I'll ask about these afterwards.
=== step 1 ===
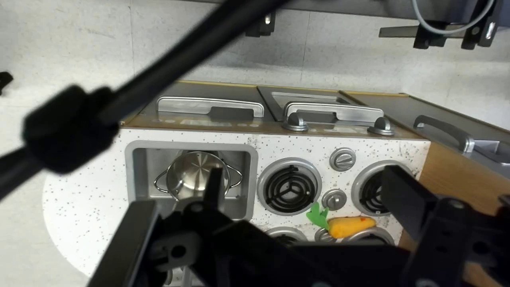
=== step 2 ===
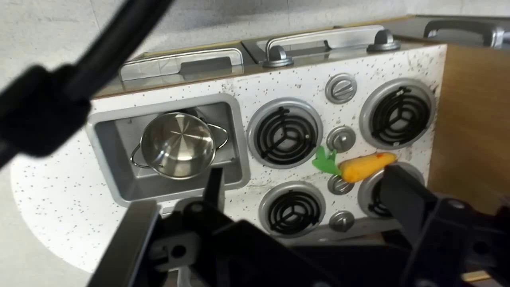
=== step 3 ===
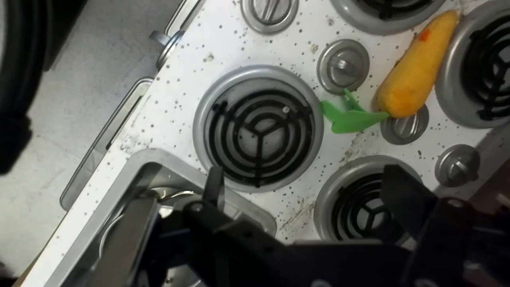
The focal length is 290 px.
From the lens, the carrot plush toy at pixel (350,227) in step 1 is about 65.0 cm away.
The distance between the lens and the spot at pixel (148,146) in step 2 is 52.0 cm.
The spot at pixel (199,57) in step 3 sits 28.2 cm from the camera.
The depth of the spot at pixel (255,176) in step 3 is 32.4 cm.
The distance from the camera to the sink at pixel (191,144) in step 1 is 55.7 cm.
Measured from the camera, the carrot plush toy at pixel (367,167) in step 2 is 54.9 cm away.
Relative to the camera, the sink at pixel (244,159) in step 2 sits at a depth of 54.1 cm.
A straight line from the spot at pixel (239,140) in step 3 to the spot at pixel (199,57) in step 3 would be 9.1 cm long.
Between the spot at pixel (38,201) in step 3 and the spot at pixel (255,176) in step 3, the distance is 88.7 cm.
